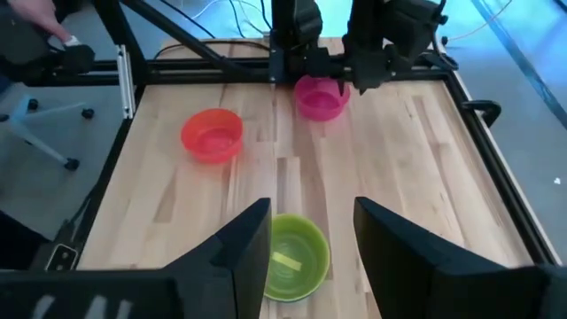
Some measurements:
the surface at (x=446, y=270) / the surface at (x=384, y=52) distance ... 49.2 centimetres
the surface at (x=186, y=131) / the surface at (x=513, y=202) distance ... 62.0 centimetres
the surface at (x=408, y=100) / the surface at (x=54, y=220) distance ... 167.5 centimetres
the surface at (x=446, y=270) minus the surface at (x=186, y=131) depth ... -51.6 centimetres
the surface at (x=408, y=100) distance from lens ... 67.3 centimetres
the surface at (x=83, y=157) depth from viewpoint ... 161.8 centimetres
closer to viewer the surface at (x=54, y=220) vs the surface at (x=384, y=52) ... the surface at (x=384, y=52)
